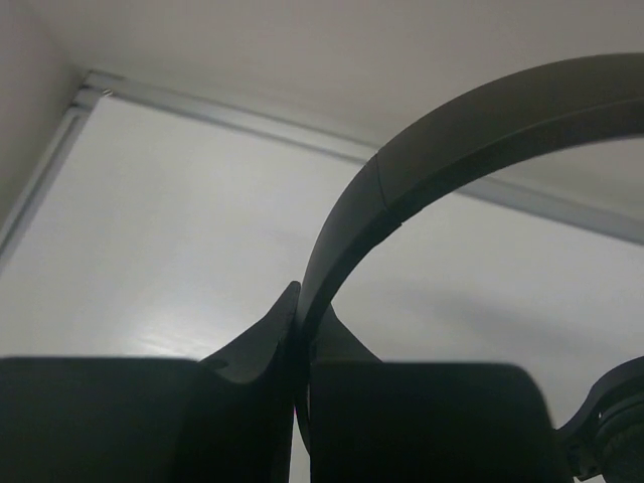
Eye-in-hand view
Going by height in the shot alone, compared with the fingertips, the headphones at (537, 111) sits higher.
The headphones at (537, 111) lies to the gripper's right.
